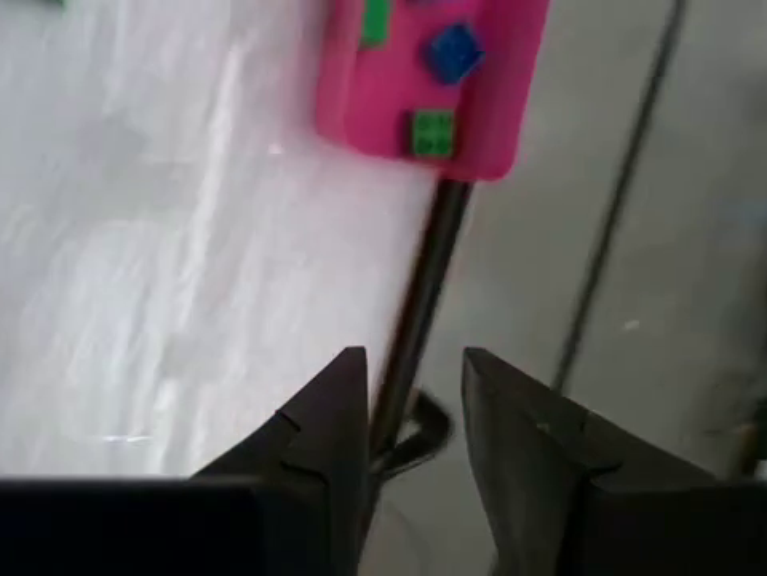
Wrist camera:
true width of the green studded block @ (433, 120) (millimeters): 30
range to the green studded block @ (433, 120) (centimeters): 35.9
